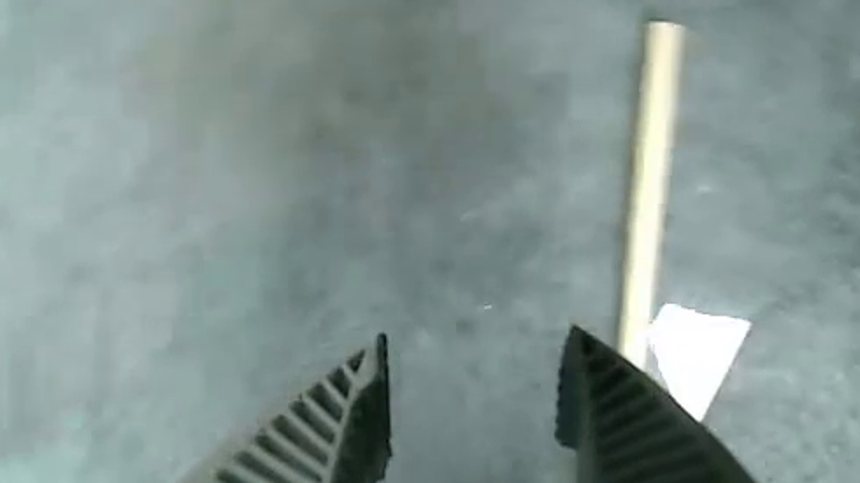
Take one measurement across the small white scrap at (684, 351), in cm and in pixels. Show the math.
Physical size ≈ 1.9 cm
Endpoints: (650, 334), (727, 372)
Apparent size = √((727 - 650)² + (372 - 334)²) = 86 px
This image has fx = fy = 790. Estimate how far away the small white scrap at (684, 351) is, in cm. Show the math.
Depth = focal length · physical size / apparent size = 790 · 1.9 / 86 = 17.5 cm
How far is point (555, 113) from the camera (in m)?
0.18
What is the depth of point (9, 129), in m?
0.19
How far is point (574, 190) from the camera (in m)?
0.18
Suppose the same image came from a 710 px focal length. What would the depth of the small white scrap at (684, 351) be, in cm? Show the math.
Depth = focal length · physical size / apparent size = 710 · 1.9 / 86 = 15.7 cm
